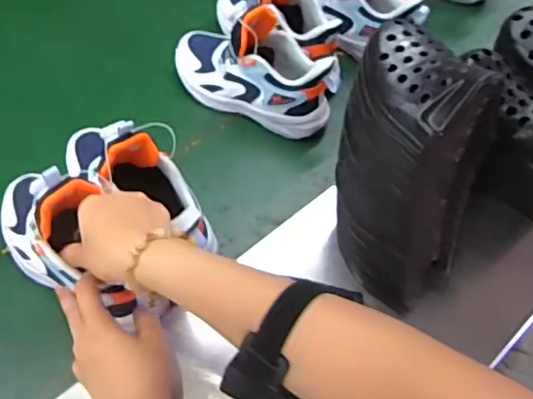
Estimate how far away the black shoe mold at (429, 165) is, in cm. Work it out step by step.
Opposite edges: (446, 47), (366, 289)
Real span ≈ 21.5 cm
Span in the image = sqrt((446 - 366)^2 + (289 - 47)^2) = 255 px
Focal length ≈ 550 px
Depth = focal length * real span / span in the image = 550 * 21.5 / 255 = 46.4 cm
